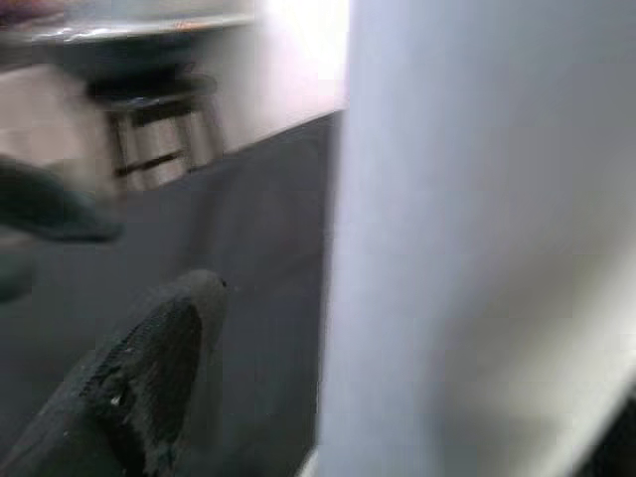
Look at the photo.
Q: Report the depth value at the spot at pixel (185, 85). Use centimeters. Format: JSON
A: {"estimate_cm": 78.9}
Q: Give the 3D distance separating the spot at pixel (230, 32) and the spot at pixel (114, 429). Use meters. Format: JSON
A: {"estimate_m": 0.885}
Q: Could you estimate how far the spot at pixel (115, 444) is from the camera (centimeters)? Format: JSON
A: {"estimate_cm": 6.1}
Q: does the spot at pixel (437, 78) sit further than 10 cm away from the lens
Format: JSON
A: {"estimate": false}
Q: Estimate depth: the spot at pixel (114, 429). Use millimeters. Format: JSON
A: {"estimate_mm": 60}
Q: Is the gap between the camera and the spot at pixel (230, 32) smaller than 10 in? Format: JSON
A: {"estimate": false}
